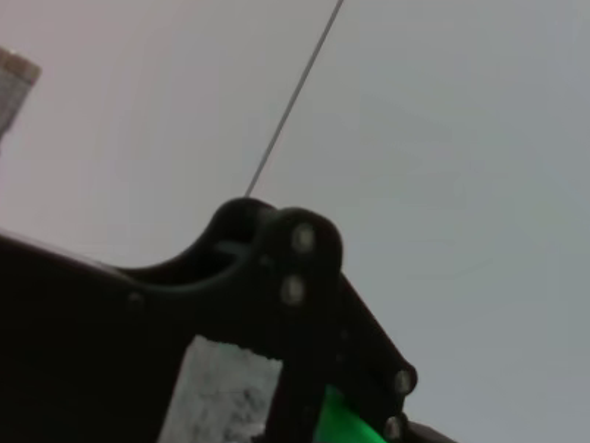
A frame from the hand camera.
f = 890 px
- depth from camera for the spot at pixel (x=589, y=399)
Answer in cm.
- 43.2 centimetres.
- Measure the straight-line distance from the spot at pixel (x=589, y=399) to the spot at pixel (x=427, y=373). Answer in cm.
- 9.2 centimetres.
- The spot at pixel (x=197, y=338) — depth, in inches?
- 7.1 inches.
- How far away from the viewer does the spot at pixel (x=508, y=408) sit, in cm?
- 45.7 centimetres.
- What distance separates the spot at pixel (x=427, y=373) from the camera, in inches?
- 19.2 inches.
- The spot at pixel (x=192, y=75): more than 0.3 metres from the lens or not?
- Yes.
